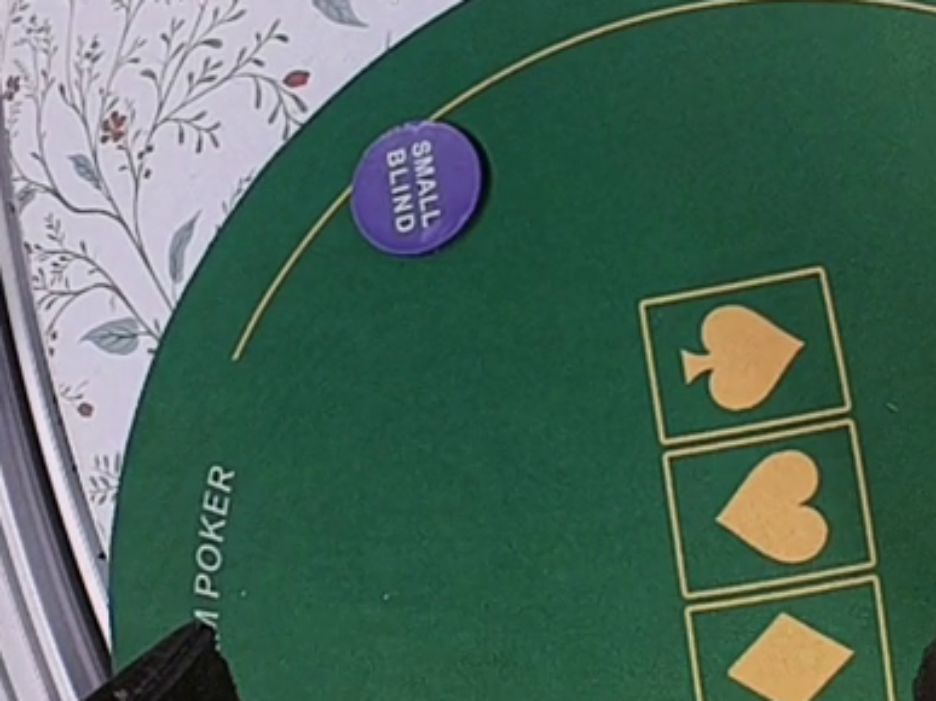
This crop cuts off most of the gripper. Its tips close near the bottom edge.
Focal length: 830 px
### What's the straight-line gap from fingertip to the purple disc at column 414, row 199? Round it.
roughly 19 cm

